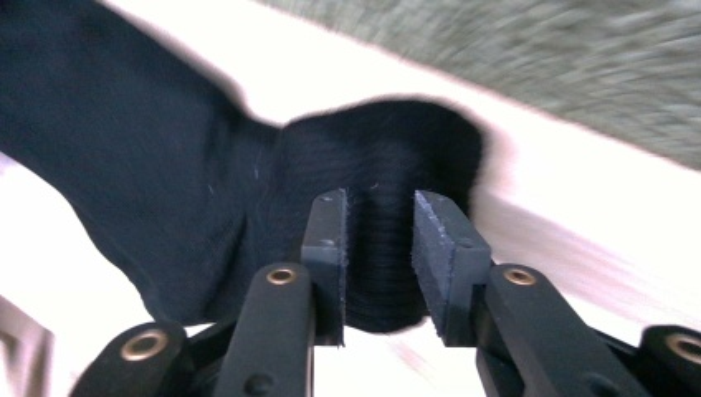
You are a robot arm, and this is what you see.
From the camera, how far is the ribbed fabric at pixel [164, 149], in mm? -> 166mm
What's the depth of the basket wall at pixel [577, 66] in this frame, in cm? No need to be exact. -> 11cm
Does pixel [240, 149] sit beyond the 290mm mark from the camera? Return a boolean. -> false
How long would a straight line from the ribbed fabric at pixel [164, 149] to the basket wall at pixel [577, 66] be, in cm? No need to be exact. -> 17cm
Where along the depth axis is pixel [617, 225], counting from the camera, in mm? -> 130mm
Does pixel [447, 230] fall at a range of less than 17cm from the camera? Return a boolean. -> true
